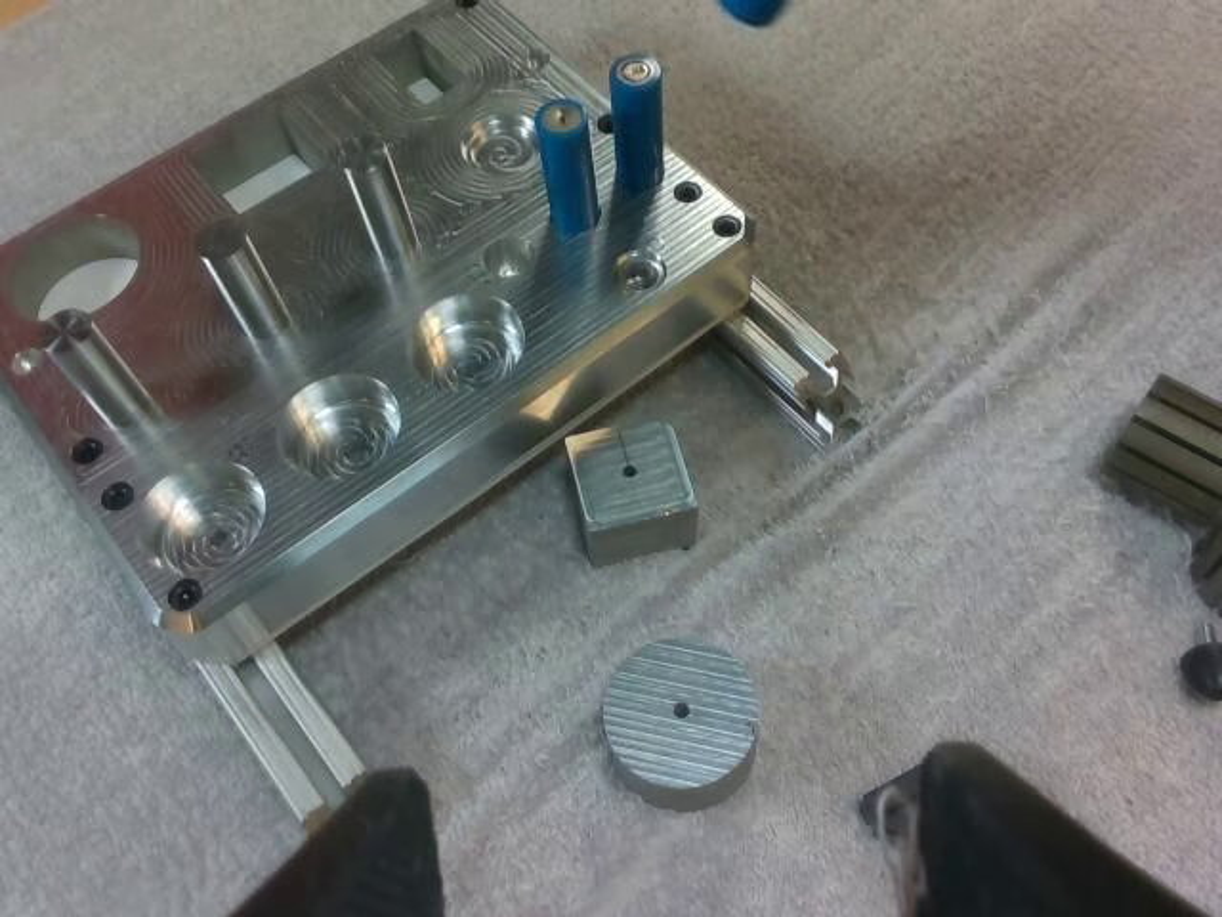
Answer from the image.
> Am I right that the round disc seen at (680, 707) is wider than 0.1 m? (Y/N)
N.
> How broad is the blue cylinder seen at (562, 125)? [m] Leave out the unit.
0.017
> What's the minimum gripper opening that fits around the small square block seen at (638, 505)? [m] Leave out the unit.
0.039
